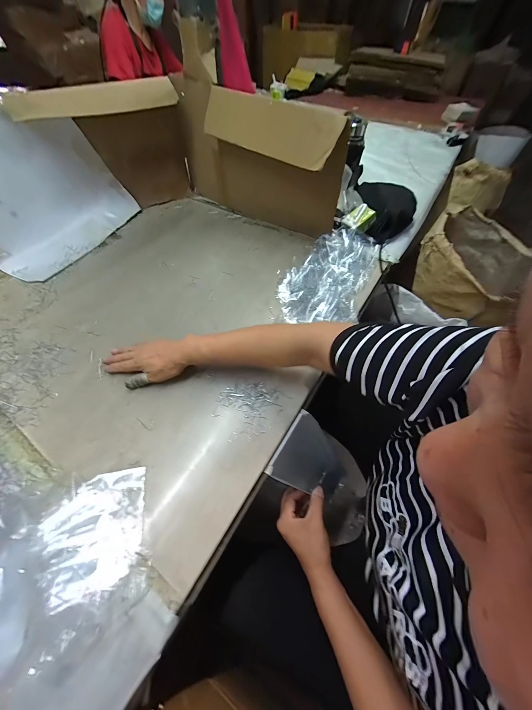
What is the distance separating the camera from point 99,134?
632 millimetres

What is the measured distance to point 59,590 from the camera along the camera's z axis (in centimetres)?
28.3

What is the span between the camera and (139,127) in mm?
638

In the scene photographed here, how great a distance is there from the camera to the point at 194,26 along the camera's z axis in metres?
0.528

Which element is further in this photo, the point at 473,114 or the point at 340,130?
the point at 473,114

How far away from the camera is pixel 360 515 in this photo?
94.6 centimetres

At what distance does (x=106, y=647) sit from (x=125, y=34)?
2000mm

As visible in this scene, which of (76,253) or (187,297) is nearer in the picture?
(187,297)

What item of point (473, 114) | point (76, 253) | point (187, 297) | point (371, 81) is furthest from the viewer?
point (371, 81)

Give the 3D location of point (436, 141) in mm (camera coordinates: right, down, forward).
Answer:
(877, -1094, 1244)

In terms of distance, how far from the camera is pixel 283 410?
0.405m

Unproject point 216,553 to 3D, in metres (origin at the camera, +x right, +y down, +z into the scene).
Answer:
(-0.064, 0.257, 0.314)

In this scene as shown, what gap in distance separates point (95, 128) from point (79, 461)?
2.625 feet

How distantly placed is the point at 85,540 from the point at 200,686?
0.265 meters

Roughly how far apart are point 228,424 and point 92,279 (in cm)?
51.1

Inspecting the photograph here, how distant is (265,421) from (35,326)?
539 millimetres

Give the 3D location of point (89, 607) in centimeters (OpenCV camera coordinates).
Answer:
(-20.0, 28.6, 27.5)

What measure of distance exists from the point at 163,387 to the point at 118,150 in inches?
27.76

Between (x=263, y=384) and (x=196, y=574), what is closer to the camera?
(x=196, y=574)

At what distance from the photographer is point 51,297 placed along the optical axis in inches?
22.19

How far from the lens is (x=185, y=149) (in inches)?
28.88

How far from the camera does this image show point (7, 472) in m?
0.361

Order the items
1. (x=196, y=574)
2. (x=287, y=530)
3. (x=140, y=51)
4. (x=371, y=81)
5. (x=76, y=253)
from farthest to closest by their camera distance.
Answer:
1. (x=371, y=81)
2. (x=140, y=51)
3. (x=76, y=253)
4. (x=287, y=530)
5. (x=196, y=574)
